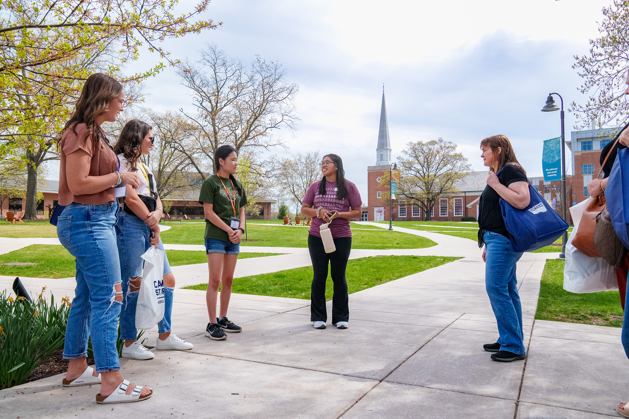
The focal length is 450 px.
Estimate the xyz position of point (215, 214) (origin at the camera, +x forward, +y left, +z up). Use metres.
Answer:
(4.46, 0.98, -0.05)

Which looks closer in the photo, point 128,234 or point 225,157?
point 128,234

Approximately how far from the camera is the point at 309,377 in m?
3.29

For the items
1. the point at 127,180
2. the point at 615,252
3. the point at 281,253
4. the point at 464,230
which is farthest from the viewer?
the point at 464,230

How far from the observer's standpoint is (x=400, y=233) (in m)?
28.0

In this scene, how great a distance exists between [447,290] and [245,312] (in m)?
3.60

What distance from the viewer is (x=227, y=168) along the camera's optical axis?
4.64 m

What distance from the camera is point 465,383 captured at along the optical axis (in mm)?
3163

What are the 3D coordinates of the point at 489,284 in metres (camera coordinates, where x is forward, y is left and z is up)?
(3.81, -1.50, -0.64)

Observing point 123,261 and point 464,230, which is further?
point 464,230

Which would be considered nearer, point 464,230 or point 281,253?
point 281,253

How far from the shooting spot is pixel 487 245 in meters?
3.87

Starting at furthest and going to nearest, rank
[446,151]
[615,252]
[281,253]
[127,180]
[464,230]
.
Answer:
[446,151] → [464,230] → [281,253] → [127,180] → [615,252]

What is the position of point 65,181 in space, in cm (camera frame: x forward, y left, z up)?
(283, 156, 17)

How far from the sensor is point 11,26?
537cm

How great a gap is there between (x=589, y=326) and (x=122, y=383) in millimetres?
4800

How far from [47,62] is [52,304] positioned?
2.93 meters

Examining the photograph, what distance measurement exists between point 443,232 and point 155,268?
28657mm

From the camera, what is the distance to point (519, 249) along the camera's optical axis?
362 cm

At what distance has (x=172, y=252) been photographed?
14.4 meters

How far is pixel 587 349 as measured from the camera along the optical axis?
402cm

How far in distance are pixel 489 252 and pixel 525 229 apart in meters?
0.42

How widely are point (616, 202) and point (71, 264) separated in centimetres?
1138
